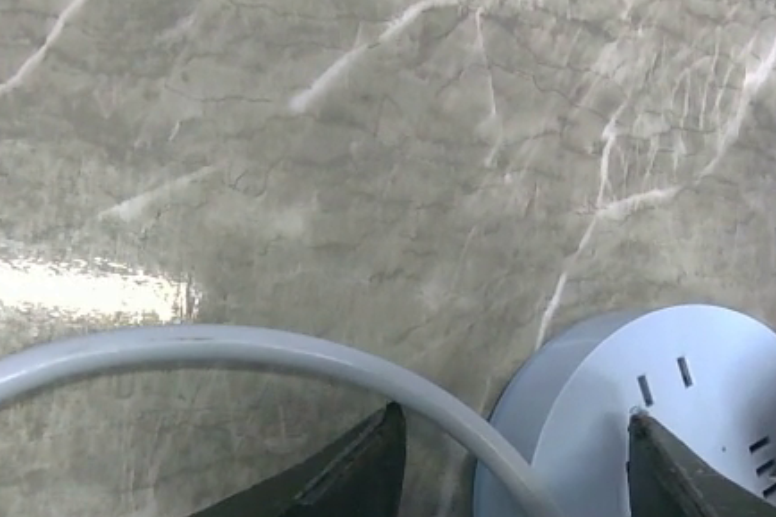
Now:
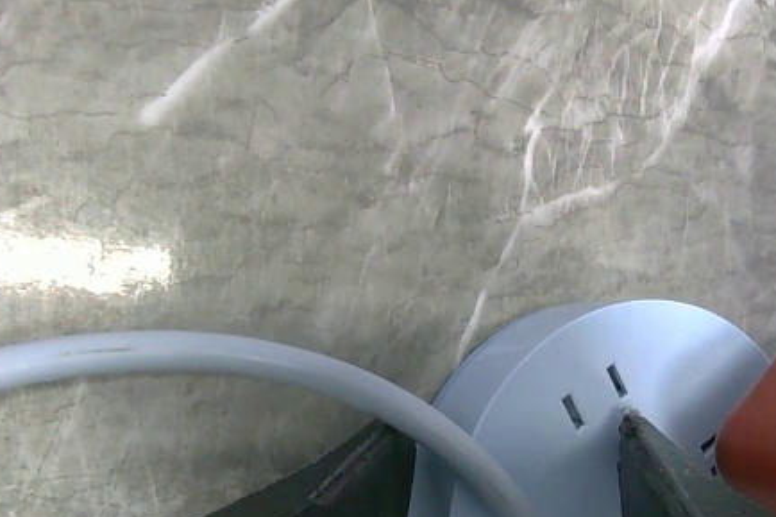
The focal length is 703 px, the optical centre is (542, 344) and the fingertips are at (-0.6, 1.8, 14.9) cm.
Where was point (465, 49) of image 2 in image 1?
[554, 64]
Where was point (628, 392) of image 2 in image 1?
[693, 383]
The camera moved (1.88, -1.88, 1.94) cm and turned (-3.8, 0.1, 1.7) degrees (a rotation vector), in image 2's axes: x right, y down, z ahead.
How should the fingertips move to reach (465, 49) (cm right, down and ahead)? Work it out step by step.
Same point in image 1: (554, 64)
Lens distortion: small
Without the rotation = (554, 64) rotated by (3.8, -0.1, -1.7) degrees = (544, 8)
Disparity in x = 544 - 465 = 79 px
Pixels from centre = 544 - 542 = 2 px
Depth = (focal length * move right - pixels from centre * move ahead) / disparity = (703 * 1.88 - 2 * 1.94) / 79 = (1321.64 - 3.88) / 79 = 1317.76 / 79 = 16.7 cm
Right of the camera = (x - centre x) * depth / focal length = (465 - 542) * 16.7 / 703 = -1.8 cm
Down from the camera = (y - centre y) * depth / focal length = (49 - 344) * 16.7 / 703 = -7.0 cm
Offset = (right, down, depth) - fingertips = (-1.8, -7.0, 16.7) - (-0.6, 1.8, 14.9) = (-1.2, -8.8, 1.8) cm
Between the fingers? no
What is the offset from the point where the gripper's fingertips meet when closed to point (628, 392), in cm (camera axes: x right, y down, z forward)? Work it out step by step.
Same point in image 1: (693, 383)
Lens distortion: small
Without the rotation = (693, 383) rotated by (3.8, -0.1, -1.7) degrees = (692, 332)
Disparity in x = 692 - 628 = 64 px
Pixels from centre = 692 - 542 = 150 px
Depth = (focal length * move right - pixels from centre * move ahead) / disparity = (703 * 1.88 - 150 * 1.94) / 64 = (1321.64 - 291) / 64 = 1030.64 / 64 = 16.1 cm
Right of the camera = (x - centre x) * depth / focal length = (628 - 542) * 16.1 / 703 = 2.0 cm
Down from the camera = (y - centre y) * depth / focal length = (392 - 344) * 16.1 / 703 = 1.1 cm
Offset = (right, down, depth) - fingertips = (2.0, 1.1, 16.1) - (-0.6, 1.8, 14.9) = (2.6, -0.7, 1.2) cm
Between the fingers? maybe
